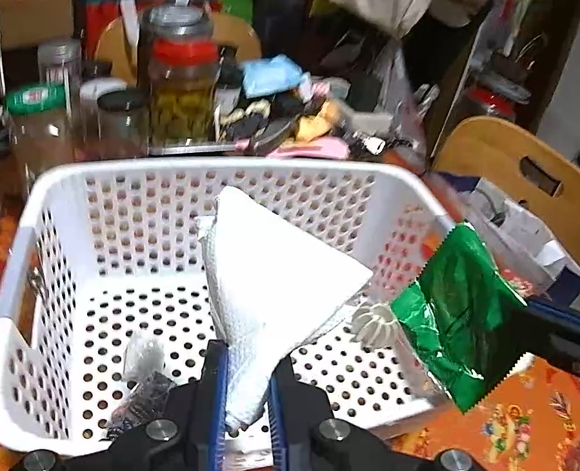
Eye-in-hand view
From the camera's point of view, is the white perforated basket at pixel (74, 204) or the white folded cloth at pixel (274, 276) farther away?
the white perforated basket
What's the camera's distance to the green packet at pixel (454, 320)?
~16.8 centimetres
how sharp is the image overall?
a bit soft and grainy
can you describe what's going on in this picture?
a gripper is holding a white cloth or tissue over a white plastic basket full of holes, and another dark gripper on the right has a shiny green packet. a few small items sit in the basket. behind it there's a cluttered table with jars and assorted odds and ends, plus wooden chairs.
Give the depth of point (108, 90) relative to the camera.
~40.0 centimetres
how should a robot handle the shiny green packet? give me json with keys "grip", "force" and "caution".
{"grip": "pinch it by an edge or corner", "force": "light", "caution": "the thin wrapper could crumple or tear if squeezed hard"}
